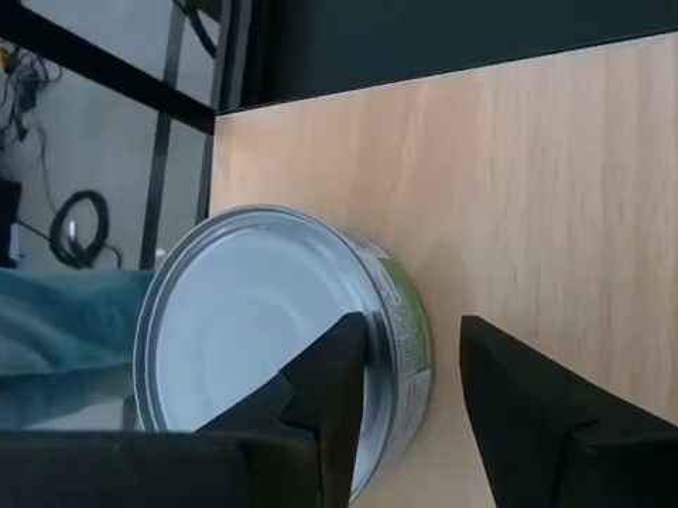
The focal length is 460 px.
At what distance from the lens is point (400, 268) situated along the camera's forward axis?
12.5cm

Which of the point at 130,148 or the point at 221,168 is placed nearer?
the point at 221,168

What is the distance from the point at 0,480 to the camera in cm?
3.8

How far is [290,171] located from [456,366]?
0.079 meters

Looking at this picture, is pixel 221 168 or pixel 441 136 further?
pixel 221 168

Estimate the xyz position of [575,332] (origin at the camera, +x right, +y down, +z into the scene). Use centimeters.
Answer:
(5.8, 1.9, 10.7)

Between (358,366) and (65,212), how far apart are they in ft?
6.541

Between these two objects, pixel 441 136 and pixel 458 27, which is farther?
pixel 458 27

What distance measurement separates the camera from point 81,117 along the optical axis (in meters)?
1.766

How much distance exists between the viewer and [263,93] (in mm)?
215

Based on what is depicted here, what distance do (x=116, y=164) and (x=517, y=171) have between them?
176.7 centimetres

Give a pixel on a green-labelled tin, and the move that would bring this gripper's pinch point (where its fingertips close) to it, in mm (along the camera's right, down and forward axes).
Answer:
[274,346], offset (-35, 4, 12)

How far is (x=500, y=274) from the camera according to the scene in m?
0.116

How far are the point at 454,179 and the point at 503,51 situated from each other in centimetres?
7.3

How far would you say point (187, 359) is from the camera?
0.440 feet

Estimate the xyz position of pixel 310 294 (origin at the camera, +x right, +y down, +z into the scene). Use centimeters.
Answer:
(-0.7, 1.0, 11.5)

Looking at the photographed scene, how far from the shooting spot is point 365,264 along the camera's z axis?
4.27 inches

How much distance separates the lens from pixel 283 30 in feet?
0.700
